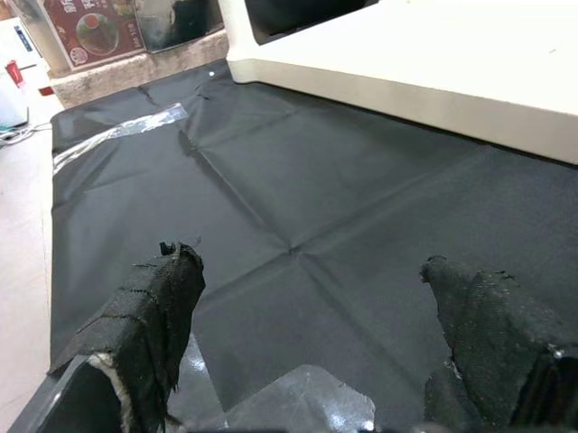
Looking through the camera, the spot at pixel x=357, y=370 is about 6.1 inches away.
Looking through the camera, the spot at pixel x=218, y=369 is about 6.6 inches away.
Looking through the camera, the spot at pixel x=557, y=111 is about 9.5 inches away.
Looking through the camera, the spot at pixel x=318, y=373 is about 6.2 inches away.
